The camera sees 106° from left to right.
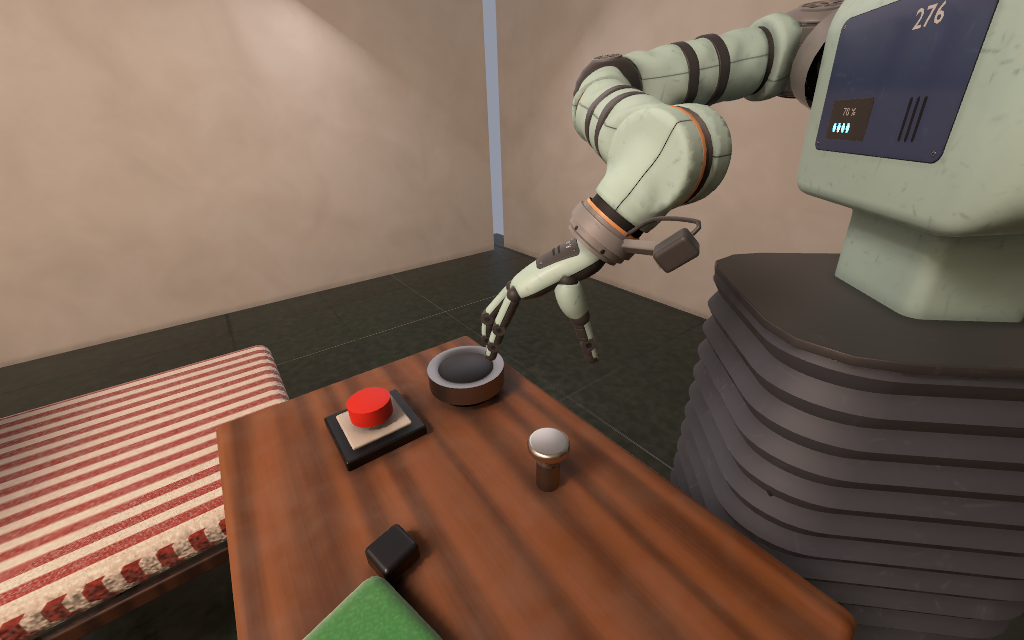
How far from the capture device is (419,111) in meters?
3.055

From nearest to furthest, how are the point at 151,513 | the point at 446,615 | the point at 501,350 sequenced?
the point at 446,615 < the point at 151,513 < the point at 501,350

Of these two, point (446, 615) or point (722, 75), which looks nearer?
point (446, 615)

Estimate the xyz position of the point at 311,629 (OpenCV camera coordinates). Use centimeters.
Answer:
(-15.9, 24.5, 30.7)

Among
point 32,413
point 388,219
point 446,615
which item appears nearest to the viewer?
point 446,615

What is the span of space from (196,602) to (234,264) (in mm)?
2235

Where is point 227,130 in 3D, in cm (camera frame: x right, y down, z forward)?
(-176.4, -117.5, 240.7)

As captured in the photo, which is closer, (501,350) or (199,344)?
(501,350)

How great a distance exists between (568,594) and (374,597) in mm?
156

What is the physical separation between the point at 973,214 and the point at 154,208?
3.276 metres

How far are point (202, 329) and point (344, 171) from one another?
4.730ft

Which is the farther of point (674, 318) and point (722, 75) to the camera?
point (674, 318)

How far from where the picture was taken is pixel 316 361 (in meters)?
2.151

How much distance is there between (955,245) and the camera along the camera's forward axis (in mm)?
368

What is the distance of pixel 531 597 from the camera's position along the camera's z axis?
1.062 feet

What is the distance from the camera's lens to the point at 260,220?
2673 mm

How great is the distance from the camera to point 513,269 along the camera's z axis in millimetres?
3411

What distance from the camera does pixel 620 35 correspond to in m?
2.385

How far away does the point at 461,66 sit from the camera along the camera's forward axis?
3.130 m

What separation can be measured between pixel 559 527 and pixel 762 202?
2242 millimetres

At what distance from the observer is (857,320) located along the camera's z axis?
15.97 inches

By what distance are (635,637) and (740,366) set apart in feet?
1.091

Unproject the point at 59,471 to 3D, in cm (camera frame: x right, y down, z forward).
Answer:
(-100.2, 33.5, 86.0)
